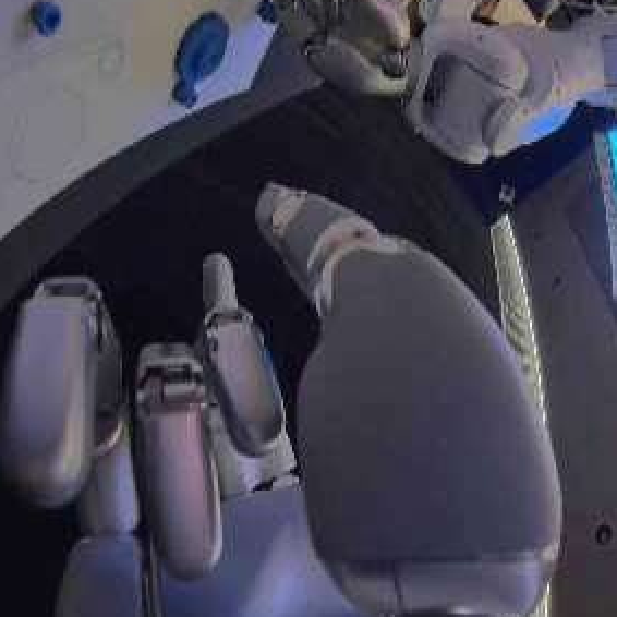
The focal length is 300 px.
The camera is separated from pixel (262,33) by 0.316 meters.
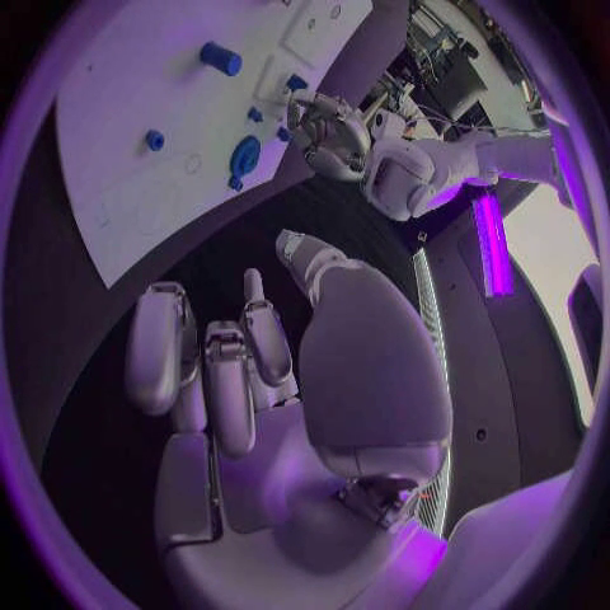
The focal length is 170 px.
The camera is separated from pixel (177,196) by 0.176 meters.
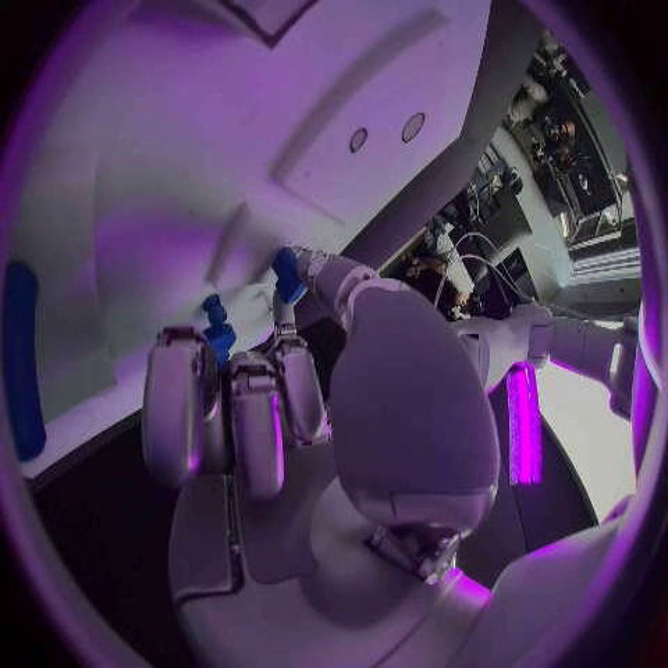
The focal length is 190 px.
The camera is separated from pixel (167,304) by 0.091 meters.
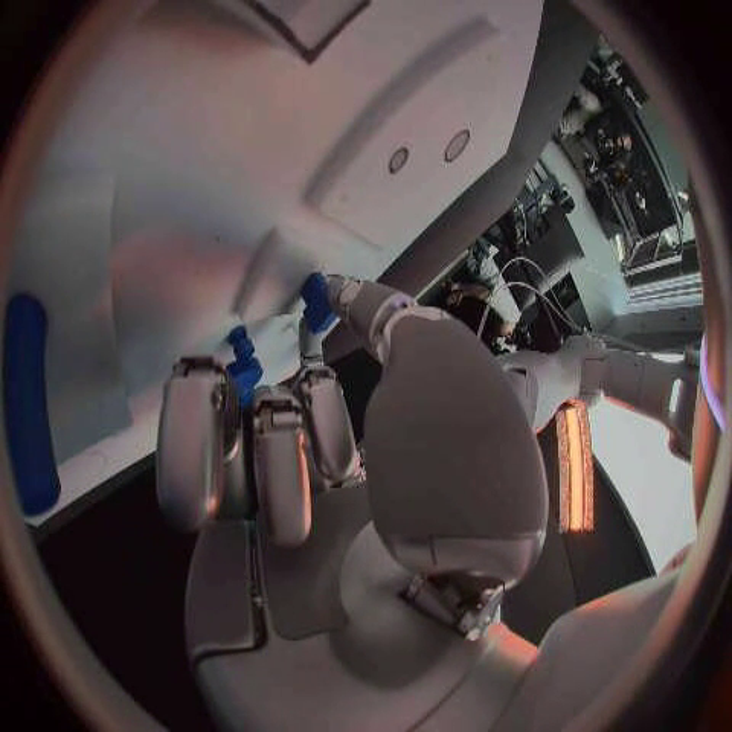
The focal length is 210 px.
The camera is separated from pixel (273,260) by 0.094 meters.
